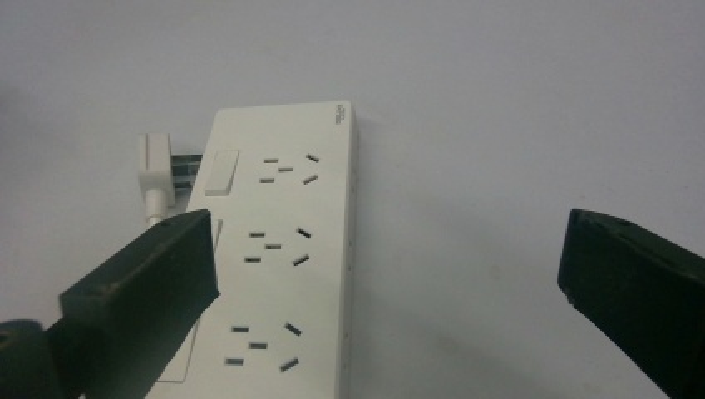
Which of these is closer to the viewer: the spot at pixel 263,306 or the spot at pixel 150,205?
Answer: The spot at pixel 263,306.
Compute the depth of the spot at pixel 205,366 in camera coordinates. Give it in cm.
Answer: 14.6 cm.
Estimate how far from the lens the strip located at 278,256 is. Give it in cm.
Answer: 16.7 cm.
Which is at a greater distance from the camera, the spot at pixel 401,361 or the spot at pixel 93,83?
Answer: The spot at pixel 93,83.
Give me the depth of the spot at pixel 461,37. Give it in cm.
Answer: 26.5 cm.
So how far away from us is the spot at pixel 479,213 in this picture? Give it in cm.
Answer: 19.3 cm.
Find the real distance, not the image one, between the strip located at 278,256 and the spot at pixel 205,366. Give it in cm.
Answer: 5.3 cm.
